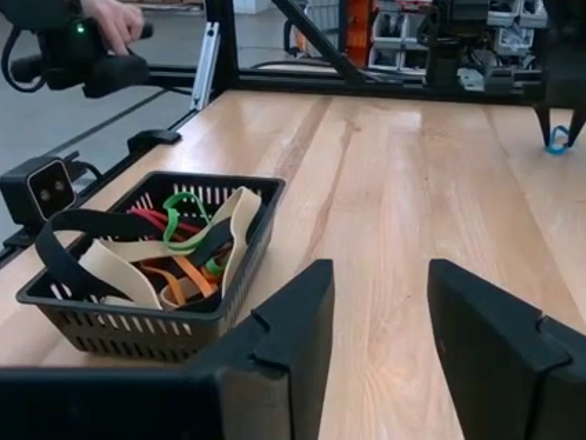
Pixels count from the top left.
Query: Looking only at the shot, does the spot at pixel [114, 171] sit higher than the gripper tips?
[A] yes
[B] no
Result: [A]
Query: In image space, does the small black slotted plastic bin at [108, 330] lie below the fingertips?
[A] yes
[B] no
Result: [A]
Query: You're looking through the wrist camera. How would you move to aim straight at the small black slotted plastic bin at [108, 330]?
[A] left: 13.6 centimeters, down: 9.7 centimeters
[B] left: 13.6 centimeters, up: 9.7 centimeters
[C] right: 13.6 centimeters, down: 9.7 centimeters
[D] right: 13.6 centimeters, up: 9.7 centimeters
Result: [A]
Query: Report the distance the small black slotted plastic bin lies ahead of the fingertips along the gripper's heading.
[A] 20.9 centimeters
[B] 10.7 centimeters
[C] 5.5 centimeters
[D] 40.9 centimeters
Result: [B]
